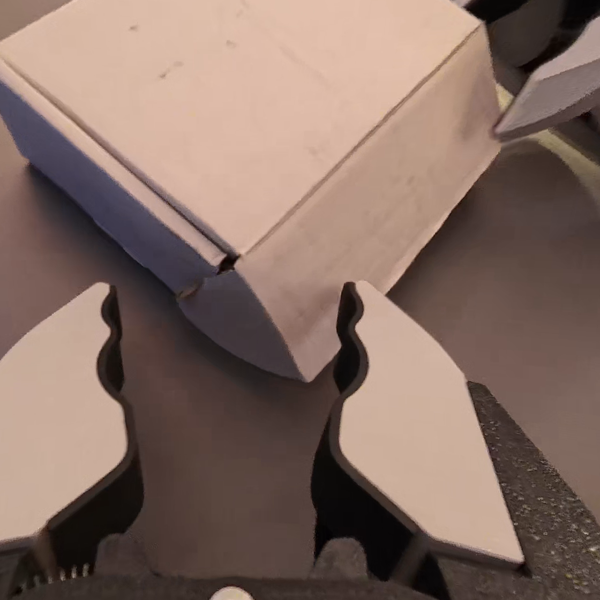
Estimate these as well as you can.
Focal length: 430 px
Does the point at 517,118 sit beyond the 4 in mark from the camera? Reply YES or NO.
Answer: YES.
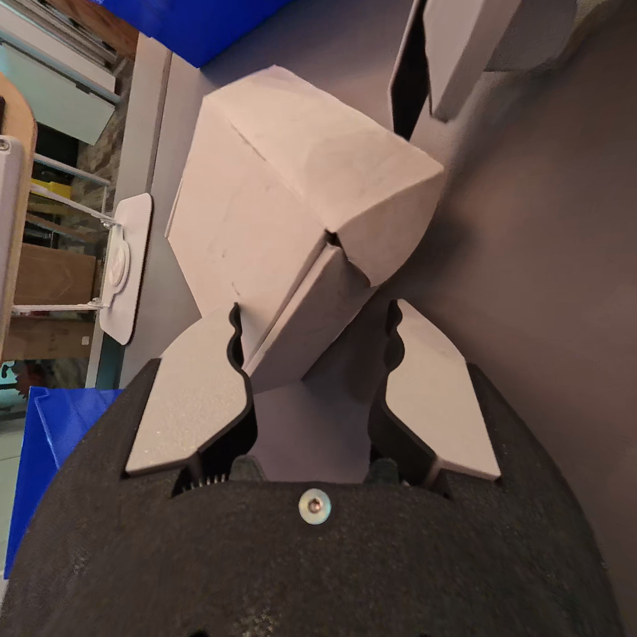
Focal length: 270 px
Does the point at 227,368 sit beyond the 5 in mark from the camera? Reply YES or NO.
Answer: NO.
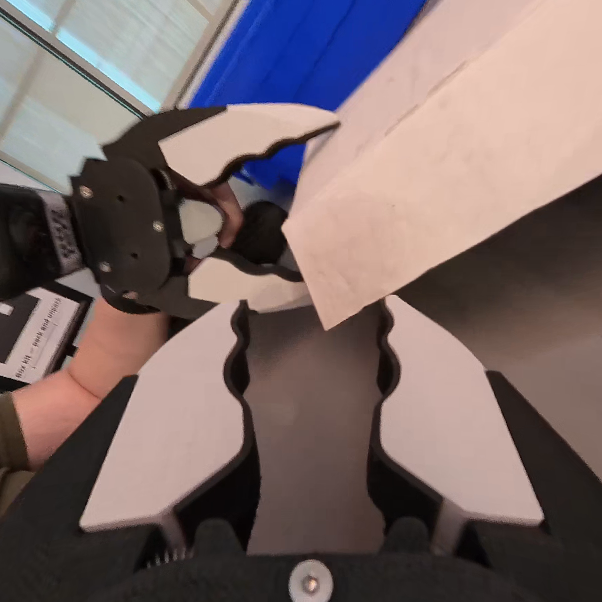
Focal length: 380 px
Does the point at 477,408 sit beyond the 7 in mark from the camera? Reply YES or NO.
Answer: NO.
